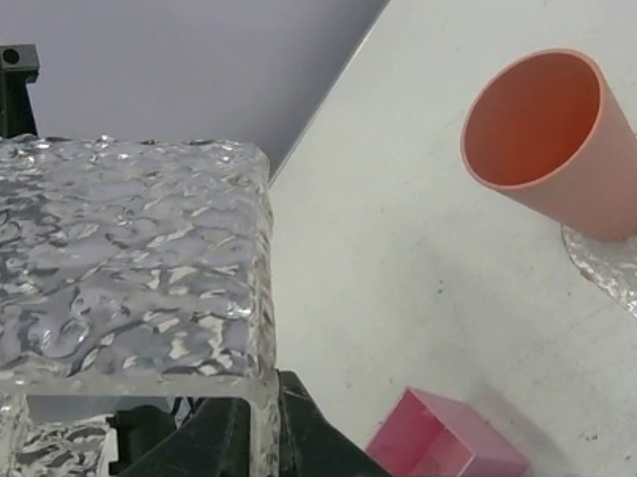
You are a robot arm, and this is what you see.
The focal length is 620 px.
The width across the orange cup at column 547, row 133 works out to 8.0 cm.
The orange cup at column 547, row 133 lies at roughly 41.8 cm from the camera.
